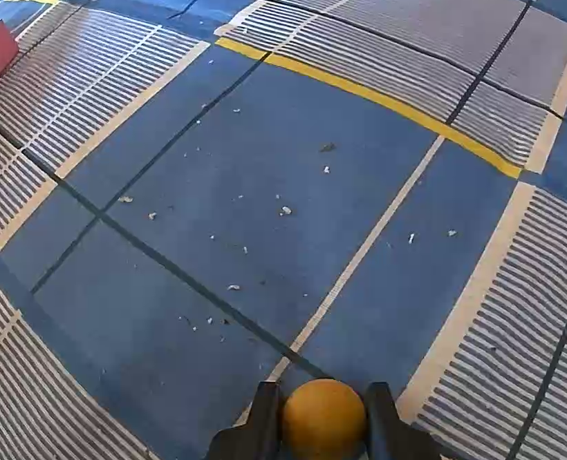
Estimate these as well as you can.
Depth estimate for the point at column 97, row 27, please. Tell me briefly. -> Roughly 237mm from the viewpoint.
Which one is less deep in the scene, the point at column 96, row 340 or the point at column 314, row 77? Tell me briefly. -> Closer: the point at column 96, row 340
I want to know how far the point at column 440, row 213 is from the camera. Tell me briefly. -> It's about 145mm away.
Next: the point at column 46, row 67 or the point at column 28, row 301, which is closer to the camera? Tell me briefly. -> The point at column 28, row 301, I think.
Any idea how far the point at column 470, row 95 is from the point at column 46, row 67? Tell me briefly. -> About 241mm, straight-line.
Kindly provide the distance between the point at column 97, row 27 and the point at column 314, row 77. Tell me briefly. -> ~158mm
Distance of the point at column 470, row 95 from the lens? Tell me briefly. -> Roughly 174mm.
